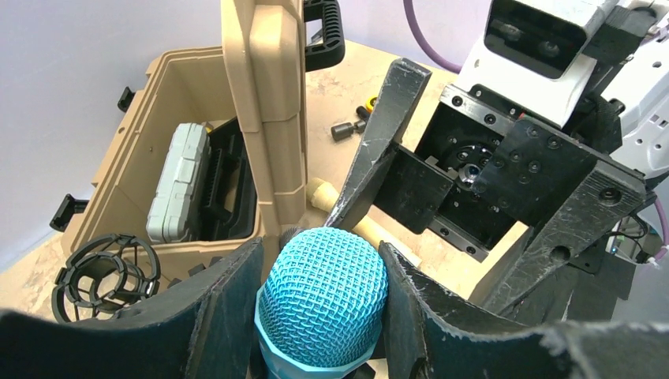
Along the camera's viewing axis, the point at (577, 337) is 3.3 centimeters out.
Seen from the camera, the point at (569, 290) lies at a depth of 47.9 centimeters.
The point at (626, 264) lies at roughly 49.4 centimeters from the camera.
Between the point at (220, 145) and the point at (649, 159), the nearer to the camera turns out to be the point at (649, 159).
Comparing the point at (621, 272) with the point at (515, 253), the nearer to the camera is the point at (515, 253).
